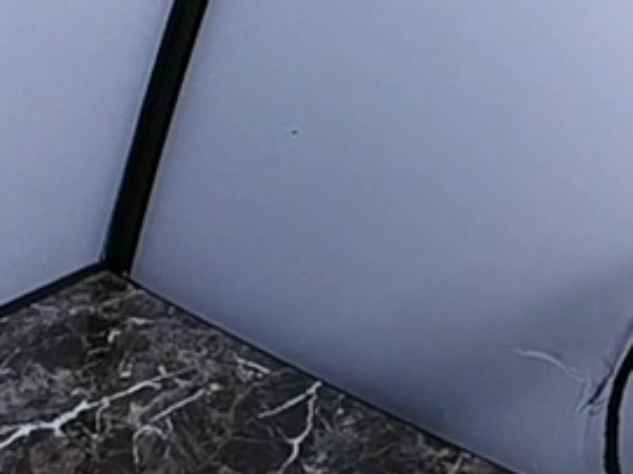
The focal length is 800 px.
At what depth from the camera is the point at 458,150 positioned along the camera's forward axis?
83.7 centimetres

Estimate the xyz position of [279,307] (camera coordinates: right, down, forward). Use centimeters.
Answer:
(-4.5, 8.3, 95.9)

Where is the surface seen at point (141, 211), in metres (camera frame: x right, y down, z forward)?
(-0.220, -0.033, 0.994)

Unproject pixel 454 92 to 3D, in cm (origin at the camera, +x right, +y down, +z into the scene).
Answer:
(14.3, -15.3, 82.7)

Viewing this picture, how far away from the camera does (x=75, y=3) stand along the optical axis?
74.4 cm

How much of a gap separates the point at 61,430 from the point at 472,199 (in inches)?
18.76

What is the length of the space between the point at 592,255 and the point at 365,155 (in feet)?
0.883

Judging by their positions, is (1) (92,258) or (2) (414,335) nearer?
(2) (414,335)

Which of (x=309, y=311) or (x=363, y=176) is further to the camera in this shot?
(x=309, y=311)

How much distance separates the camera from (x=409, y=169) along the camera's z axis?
864mm

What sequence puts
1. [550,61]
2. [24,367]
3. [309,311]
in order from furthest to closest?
[309,311] → [550,61] → [24,367]

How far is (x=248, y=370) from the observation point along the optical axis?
0.845m

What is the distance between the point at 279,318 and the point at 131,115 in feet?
0.982

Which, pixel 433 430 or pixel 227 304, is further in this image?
pixel 227 304

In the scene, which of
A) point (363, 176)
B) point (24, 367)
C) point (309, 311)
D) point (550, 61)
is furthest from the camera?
point (309, 311)

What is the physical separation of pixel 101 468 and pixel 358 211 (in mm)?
410

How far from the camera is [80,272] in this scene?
95.1cm

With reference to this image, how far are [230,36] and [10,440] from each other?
517 millimetres

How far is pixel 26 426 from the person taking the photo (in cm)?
64.6

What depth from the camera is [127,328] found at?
2.781ft

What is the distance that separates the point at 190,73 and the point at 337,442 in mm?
467

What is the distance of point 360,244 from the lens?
35.53 inches

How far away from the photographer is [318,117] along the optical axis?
0.893m
